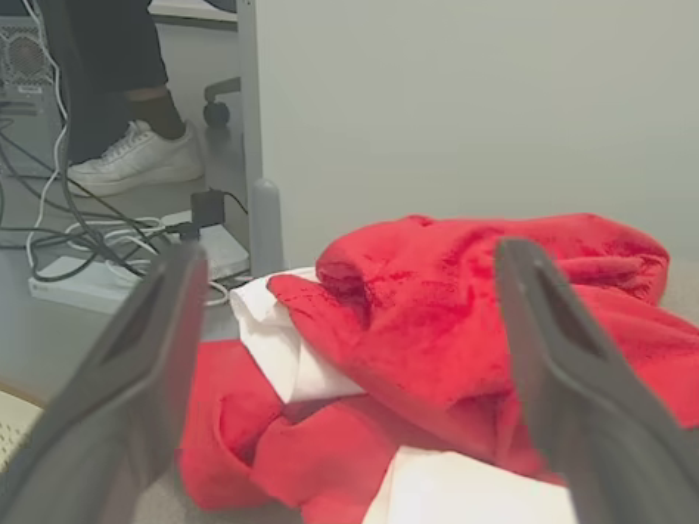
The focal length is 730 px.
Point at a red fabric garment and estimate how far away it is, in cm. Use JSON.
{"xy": [398, 312], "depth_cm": 28.8}
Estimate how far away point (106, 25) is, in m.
1.452
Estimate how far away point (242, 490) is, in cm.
28.0
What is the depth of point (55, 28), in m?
1.401
